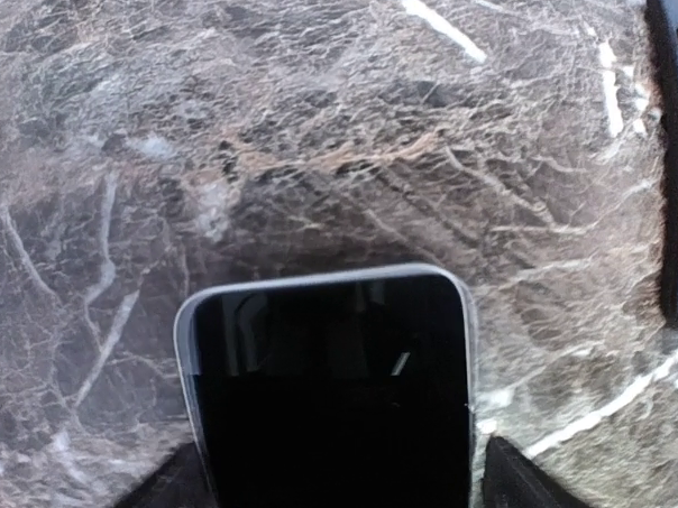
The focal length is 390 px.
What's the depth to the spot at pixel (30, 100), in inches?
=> That's 3.6 inches.
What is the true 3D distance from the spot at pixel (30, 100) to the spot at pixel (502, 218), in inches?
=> Approximately 6.0 inches.
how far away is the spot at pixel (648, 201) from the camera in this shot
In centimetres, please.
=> 10.6 centimetres from the camera.
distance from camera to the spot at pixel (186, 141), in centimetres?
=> About 9.6 centimetres from the camera.
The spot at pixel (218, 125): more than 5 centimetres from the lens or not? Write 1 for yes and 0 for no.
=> 1
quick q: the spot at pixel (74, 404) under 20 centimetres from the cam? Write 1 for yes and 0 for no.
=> 1
